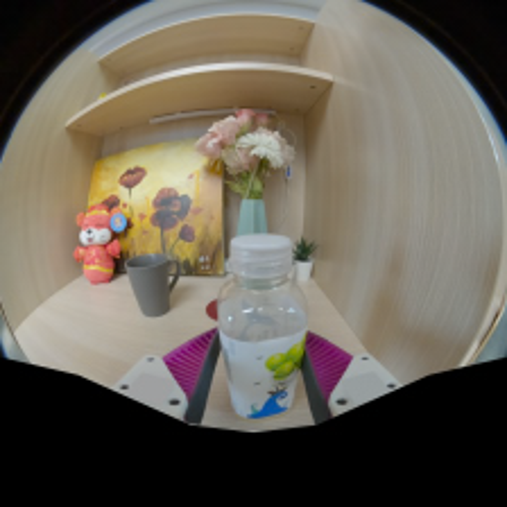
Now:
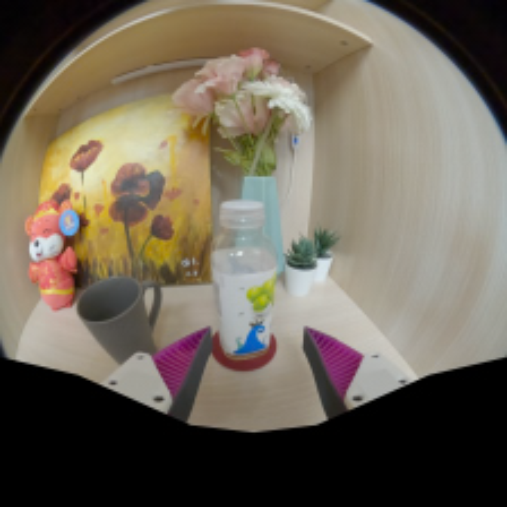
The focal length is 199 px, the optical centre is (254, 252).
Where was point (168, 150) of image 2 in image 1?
[194, 180]
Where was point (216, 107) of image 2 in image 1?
[222, 154]
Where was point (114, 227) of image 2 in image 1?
[152, 230]
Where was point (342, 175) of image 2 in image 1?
[318, 197]
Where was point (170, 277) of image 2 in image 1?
[190, 268]
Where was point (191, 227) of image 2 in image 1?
[207, 234]
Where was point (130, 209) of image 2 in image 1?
[166, 219]
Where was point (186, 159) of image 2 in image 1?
[206, 188]
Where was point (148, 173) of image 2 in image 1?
[180, 195]
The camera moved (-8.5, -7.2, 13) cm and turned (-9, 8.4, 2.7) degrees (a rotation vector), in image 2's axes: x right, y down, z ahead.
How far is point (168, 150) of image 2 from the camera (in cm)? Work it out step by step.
Match in image 1: (194, 180)
Lens distortion: too large to triangulate
Estimated depth ≈ 30.7 cm
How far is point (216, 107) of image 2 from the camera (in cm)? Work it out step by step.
Match in image 1: (222, 154)
Lens distortion: too large to triangulate
Estimated depth ≈ 22.8 cm
